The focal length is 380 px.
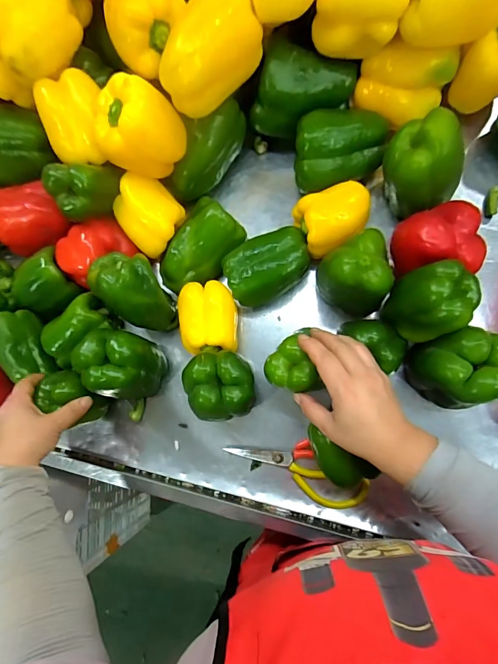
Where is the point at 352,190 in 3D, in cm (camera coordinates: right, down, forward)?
(11.9, -15.5, 47.9)

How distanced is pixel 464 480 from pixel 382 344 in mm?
159

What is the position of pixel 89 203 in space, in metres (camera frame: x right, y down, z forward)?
(-0.187, -0.142, 0.482)

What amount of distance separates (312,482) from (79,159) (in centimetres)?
49.4

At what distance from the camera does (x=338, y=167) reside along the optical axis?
0.50m

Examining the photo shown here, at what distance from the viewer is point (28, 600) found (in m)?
0.31

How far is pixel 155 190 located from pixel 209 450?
1.102ft

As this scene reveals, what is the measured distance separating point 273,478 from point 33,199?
46.9cm

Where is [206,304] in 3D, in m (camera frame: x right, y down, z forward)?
(-0.053, -0.027, 0.481)

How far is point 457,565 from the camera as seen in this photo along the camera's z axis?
235 millimetres

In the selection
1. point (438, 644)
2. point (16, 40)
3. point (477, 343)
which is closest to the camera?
point (438, 644)

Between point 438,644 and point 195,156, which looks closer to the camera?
point 438,644

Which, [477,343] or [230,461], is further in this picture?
[230,461]

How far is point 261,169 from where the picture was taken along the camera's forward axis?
22.51 inches

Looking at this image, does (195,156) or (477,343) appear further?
(195,156)

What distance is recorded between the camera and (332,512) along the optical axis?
472mm

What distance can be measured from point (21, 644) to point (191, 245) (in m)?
0.45

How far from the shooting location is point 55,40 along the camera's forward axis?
0.47m

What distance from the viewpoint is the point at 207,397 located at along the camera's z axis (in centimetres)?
42.9

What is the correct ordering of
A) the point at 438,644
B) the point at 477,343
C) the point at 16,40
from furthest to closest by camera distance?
the point at 16,40 > the point at 477,343 > the point at 438,644

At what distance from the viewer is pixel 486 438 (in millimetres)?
464

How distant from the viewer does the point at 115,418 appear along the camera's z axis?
0.54m

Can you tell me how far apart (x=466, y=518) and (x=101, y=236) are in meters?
0.51
